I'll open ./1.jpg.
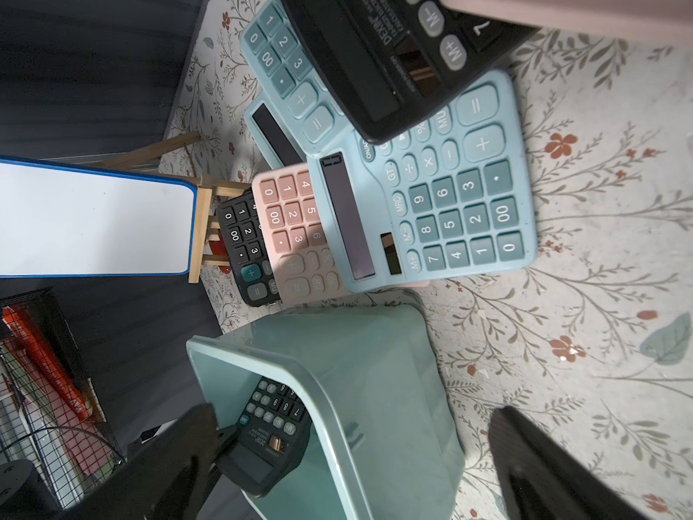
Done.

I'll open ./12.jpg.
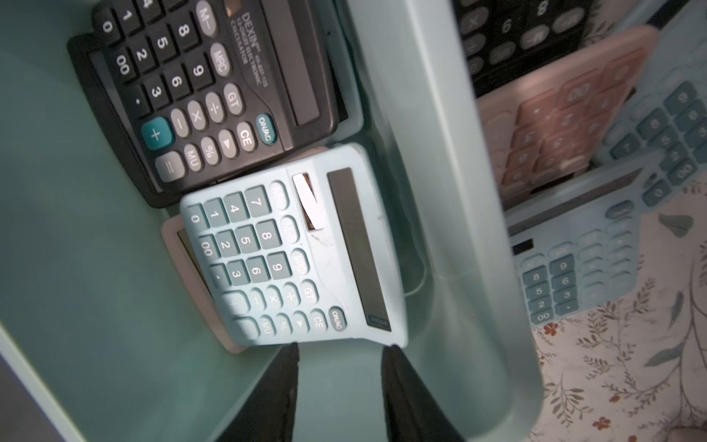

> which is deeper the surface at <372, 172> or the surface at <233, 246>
the surface at <233, 246>
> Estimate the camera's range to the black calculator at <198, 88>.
15.4 cm
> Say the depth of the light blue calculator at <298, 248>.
16.4 cm
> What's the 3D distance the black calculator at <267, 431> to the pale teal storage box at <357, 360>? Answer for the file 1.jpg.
20.9 cm
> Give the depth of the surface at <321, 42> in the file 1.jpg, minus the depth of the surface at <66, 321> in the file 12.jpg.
3.7 cm
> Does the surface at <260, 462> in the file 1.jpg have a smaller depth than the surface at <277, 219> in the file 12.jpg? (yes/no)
no
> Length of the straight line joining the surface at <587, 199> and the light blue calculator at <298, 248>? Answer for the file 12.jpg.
21.0 cm
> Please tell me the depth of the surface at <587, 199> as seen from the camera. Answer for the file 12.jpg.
17.9 cm
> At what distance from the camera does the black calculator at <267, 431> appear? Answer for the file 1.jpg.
34.3 cm
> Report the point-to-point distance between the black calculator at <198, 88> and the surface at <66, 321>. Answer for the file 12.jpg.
13.9 cm
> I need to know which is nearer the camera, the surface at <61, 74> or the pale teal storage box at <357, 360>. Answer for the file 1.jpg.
the pale teal storage box at <357, 360>
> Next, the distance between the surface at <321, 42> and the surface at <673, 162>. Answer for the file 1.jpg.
19.5 cm
